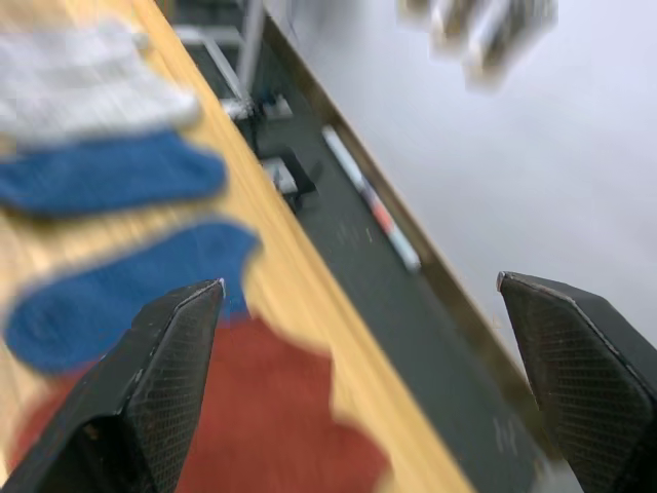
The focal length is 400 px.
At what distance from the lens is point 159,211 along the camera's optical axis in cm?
33.8

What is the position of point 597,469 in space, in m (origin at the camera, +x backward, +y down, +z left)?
(-0.068, 0.039, -0.046)

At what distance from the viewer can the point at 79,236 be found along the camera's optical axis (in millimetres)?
299

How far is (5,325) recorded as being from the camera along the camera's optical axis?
246 mm

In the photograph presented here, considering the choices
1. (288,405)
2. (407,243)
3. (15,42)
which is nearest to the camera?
(288,405)

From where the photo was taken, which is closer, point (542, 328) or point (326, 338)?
point (542, 328)

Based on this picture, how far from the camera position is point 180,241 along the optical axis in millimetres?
322

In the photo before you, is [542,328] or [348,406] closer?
[542,328]

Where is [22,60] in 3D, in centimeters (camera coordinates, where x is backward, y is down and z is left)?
(-37.5, -17.4, 29.1)

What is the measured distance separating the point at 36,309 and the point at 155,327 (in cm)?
24.2

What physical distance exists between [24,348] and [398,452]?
253mm

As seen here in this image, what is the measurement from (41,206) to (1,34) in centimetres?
22.2

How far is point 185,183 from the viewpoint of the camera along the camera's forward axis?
1.179 ft

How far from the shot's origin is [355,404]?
11.47 inches

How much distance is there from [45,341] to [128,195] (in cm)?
13.2

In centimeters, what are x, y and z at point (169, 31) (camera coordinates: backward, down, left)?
(-49.8, -26.8, 20.0)

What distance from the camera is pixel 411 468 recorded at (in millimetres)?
276

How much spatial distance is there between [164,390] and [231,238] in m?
0.280

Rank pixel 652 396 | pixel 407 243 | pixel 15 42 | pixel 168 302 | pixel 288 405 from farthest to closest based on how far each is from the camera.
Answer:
pixel 407 243, pixel 15 42, pixel 288 405, pixel 168 302, pixel 652 396

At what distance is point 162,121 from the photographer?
396 mm

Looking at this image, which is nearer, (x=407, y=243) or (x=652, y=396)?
(x=652, y=396)

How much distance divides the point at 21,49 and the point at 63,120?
0.108 meters

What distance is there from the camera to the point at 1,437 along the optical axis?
215mm
